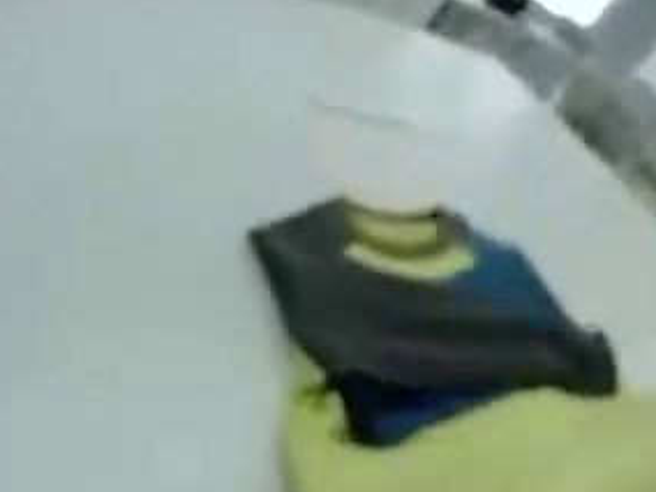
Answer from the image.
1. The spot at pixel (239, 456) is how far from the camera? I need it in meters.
Its depth is about 0.264 m.
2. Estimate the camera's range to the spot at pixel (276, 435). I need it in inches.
Maybe 11.0 in.
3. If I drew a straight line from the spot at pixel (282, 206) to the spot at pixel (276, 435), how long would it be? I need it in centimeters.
Looks like 22.7 cm.
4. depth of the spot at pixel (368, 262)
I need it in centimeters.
It's roughly 42.4 cm from the lens.
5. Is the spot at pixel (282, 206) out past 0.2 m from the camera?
yep
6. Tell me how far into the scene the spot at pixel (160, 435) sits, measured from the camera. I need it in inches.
10.2 in, roughly.
